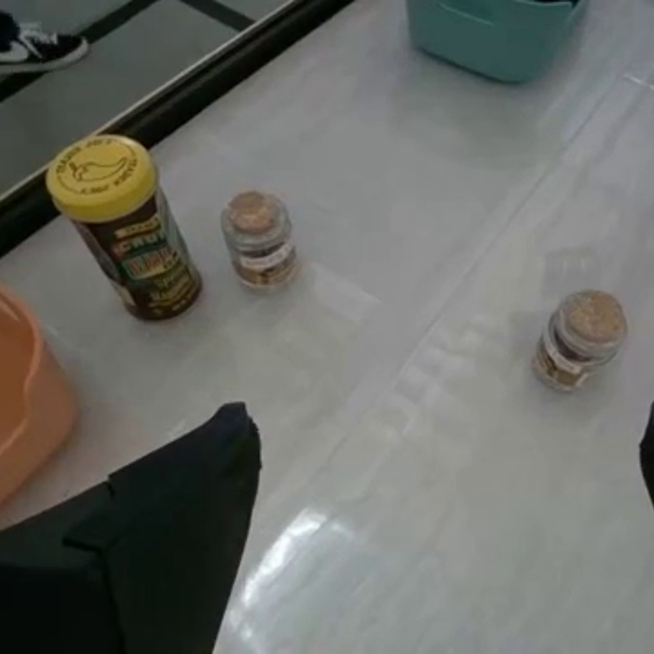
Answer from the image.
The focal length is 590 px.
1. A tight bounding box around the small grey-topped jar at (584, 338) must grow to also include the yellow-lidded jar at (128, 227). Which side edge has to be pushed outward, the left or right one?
left
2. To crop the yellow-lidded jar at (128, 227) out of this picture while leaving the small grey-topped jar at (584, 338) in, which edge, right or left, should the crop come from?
left
